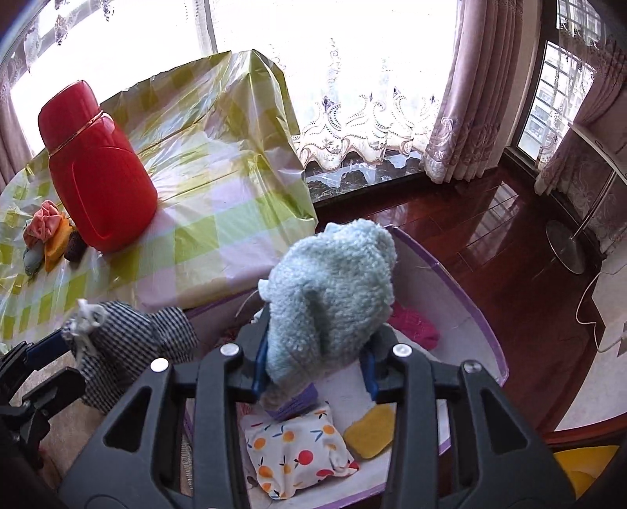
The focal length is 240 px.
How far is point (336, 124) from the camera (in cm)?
89.3
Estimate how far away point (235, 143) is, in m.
0.378
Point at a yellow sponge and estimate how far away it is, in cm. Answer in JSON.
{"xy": [370, 431], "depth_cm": 21.4}
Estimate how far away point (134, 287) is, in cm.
21.6
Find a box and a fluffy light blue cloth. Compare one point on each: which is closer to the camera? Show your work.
Box: pixel (482, 325), depth ≈ 21.0 cm
Fluffy light blue cloth: pixel (333, 298), depth ≈ 8.3 cm
Comparison: 8.3 < 21.0
Closer to the camera: fluffy light blue cloth
